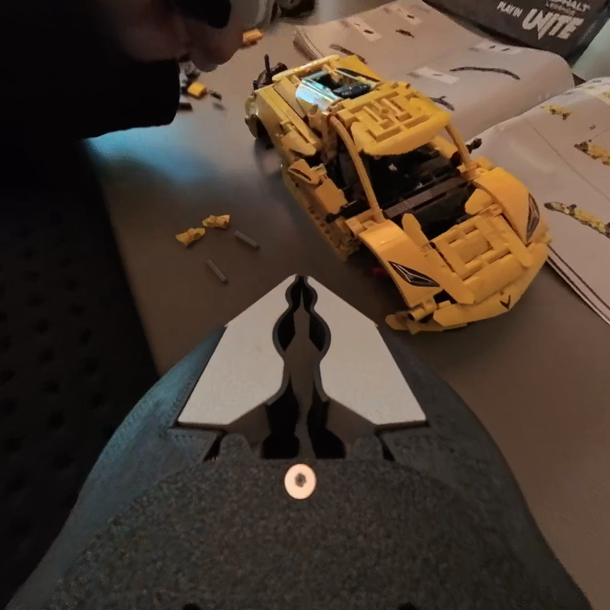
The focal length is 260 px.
What is the depth value of the yellow lego car @ (396, 185)? Use a full sentence.
Answer:
From the lens, the yellow lego car @ (396, 185) is about 18.5 cm away.
Depth to point (57, 14), please. Use a full sentence.
Answer:
Measured from the camera, point (57, 14) is 14.9 cm away.
Find the depth of point (479, 36). Use a full sentence.
Answer:
The camera is separated from point (479, 36) by 32.6 cm.
How far does the yellow lego car @ (396, 185) sit from point (79, 258)? Use a full sentence.
Answer:
The vector from point (79, 258) to the yellow lego car @ (396, 185) has a length of 24.0 cm.
Between point (57, 14) and point (353, 290), how far is it? Use a full sentence.
Answer:
The estimated distance from point (57, 14) to point (353, 290) is 24.6 cm.
From this vantage point, how far off is point (65, 501)? Use a full sentence.
Answer:
The range from the camera to point (65, 501) is 13.1 cm.
Now find how far point (479, 36) is from point (328, 207). Use a full sentence.
Answer:
As the crow flies, point (328, 207) to point (479, 36) is 37.4 cm.
Find the distance between point (414, 240) and the camera. Use a full sentence.
Answer:
Measured from the camera, point (414, 240) is 16.2 cm away.
